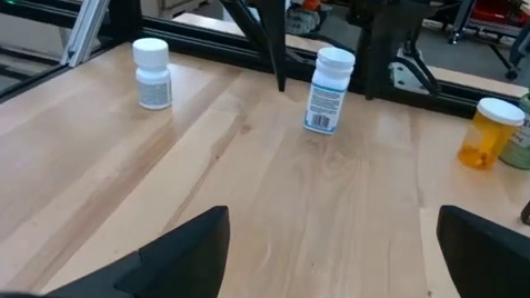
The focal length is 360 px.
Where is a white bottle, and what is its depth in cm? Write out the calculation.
Location: (330, 79)
Opposite edges: (319, 131), (338, 48)
Apparent size = √((338 − 319)² + (131 − 48)²) = 85 px
Actual size ≈ 8.8 cm
Depth = focal length × actual size / apparent size = 360 × 8.8 / 85 = 37.3 cm
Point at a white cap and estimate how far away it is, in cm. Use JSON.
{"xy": [495, 109], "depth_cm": 36.1}
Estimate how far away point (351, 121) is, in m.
0.433
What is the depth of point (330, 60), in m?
0.355
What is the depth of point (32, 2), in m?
0.542
